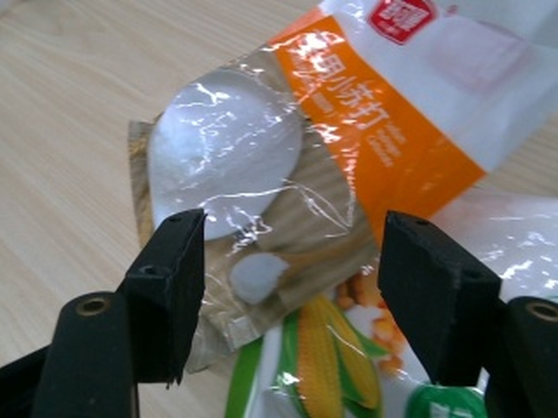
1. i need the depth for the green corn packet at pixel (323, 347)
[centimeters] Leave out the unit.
13.0
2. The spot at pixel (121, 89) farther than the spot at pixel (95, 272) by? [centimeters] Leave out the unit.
6.1
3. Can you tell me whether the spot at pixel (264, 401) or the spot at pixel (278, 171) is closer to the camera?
spot at pixel (264, 401)
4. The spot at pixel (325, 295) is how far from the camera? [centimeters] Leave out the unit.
13.9
